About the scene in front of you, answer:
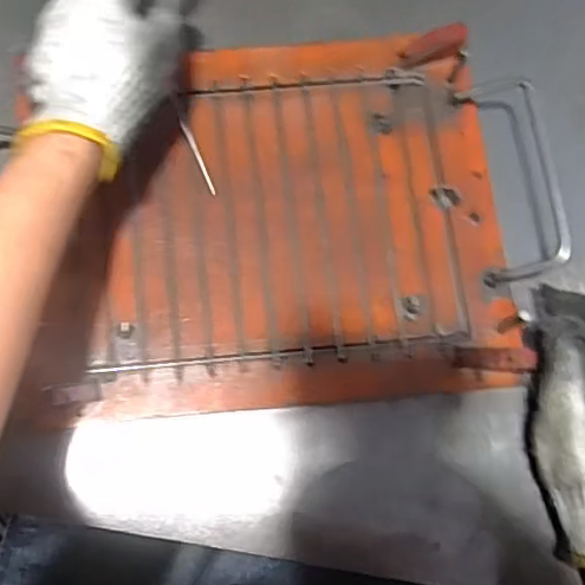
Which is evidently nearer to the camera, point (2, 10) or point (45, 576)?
point (2, 10)

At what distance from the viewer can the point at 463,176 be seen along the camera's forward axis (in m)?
0.471

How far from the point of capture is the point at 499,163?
0.500 meters

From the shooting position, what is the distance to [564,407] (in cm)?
40.1

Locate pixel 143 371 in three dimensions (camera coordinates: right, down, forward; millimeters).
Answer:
(-92, 49, 413)

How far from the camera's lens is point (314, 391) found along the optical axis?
42.5 centimetres

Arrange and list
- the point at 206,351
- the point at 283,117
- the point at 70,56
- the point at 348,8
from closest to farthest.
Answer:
the point at 70,56 < the point at 206,351 < the point at 283,117 < the point at 348,8

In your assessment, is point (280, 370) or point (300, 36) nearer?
point (280, 370)

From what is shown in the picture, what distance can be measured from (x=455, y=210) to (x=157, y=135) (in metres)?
0.201

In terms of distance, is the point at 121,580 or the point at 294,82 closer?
the point at 294,82

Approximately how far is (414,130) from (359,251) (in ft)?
0.309

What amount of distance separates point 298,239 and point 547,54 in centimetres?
23.3

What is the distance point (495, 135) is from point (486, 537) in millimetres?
270

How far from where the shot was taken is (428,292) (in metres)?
0.450

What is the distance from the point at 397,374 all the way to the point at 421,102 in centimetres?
18.7

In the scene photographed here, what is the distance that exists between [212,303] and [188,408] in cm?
6.7

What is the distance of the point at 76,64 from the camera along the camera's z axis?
1.168ft

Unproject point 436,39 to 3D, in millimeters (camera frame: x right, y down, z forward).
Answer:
(95, -169, 482)

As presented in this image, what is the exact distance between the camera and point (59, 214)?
32.2 cm

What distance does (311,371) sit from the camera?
1.400ft

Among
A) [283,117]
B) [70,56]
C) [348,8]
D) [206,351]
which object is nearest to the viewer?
[70,56]

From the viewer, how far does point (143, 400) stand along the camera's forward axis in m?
0.406

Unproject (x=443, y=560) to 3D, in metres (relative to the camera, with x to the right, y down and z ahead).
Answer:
(0.090, 0.161, 0.420)
